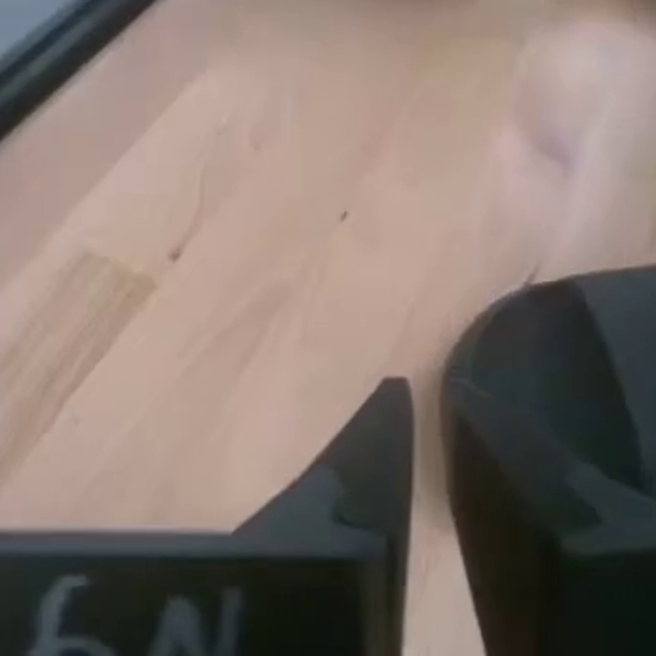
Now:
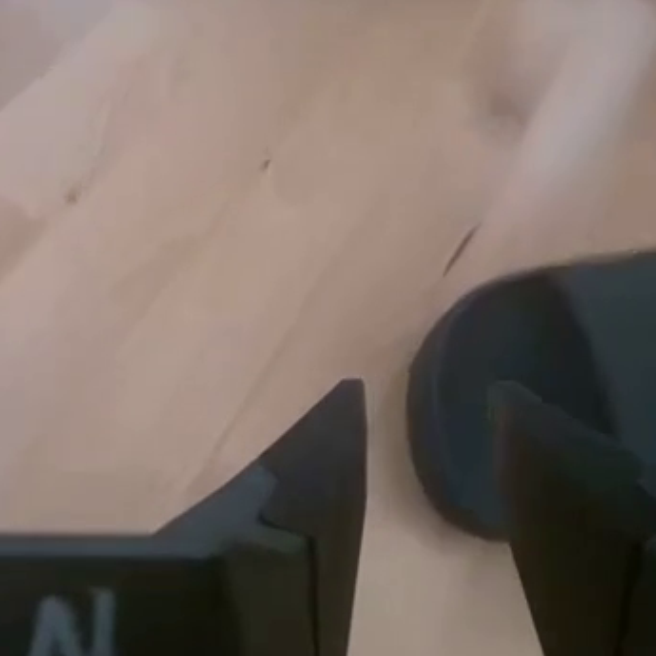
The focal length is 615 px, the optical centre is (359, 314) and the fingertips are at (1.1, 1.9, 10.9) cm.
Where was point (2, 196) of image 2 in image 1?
[114, 258]
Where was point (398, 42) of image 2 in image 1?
[451, 93]
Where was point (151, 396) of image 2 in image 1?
[267, 431]
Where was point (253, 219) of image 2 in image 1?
[339, 265]
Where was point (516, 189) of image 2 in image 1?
[570, 224]
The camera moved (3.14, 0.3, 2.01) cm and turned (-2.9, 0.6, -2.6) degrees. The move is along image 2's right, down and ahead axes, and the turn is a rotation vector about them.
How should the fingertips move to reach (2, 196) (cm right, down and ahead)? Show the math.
Match in image 1: (114, 258)
Lens distortion: small
Corrected for the turn = (114, 258) rotated by (2.9, -0.6, 2.6) degrees = (108, 215)
Disparity in x = 108 - 2 = 106 px
Pixels from centre = 108 - 359 = -251 px
Depth = (focal length * move right - pixels from centre * move ahead) / disparity = (615 * 3.14 - (-251) * 2.01) / 106 = (1931.1 - (-504.51)) / 106 = 2435.61 / 106 = 23.0 cm
Right of the camera ~ -13.5 cm
Down from the camera ~ -4.5 cm
From the fingertips = (right, down, depth) - fingertips = (-13.5, -4.5, 23.0) - (1.1, 1.9, 10.9) = (-14.6, -6.4, 12.1) cm
Between the fingers? no
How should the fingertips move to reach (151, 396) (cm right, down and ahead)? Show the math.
Match in image 1: (267, 431)
Lens distortion: small
Corrected for the turn = (267, 431) rotated by (2.9, -0.6, 2.6) degrees = (257, 395)
Disparity in x = 257 - 151 = 106 px
Pixels from centre = 257 - 359 = -102 px
Depth = (focal length * move right - pixels from centre * move ahead) / disparity = (615 * 3.14 - (-102) * 2.01) / 106 = (1931.1 - (-205.02)) / 106 = 2136.12 / 106 = 20.2 cm
Right of the camera = (x - centre x) * depth / focal length = (151 - 359) * 20.2 / 615 = -6.8 cm
Down from the camera = (y - centre y) * depth / focal length = (396 - 314) * 20.2 / 615 = 2.7 cm
From the fingertips = (right, down, depth) - fingertips = (-6.8, 2.7, 20.2) - (1.1, 1.9, 10.9) = (-7.9, 0.8, 9.3) cm
Between the fingers? no
